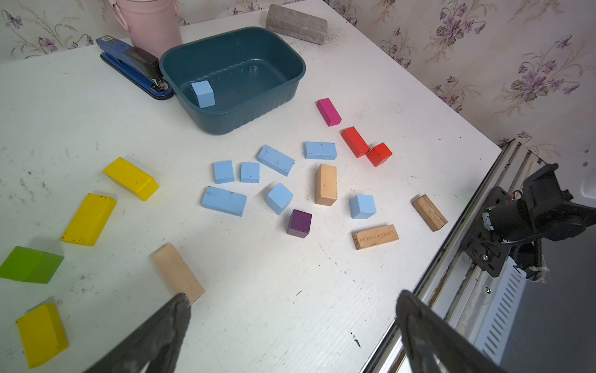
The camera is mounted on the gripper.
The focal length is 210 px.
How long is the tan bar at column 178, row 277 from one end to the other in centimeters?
7.9 centimeters
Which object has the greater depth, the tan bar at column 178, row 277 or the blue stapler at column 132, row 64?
The blue stapler
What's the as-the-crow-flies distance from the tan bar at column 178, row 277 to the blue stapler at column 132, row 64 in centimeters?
34.5 centimeters
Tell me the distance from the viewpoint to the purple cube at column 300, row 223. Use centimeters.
30.9 centimeters
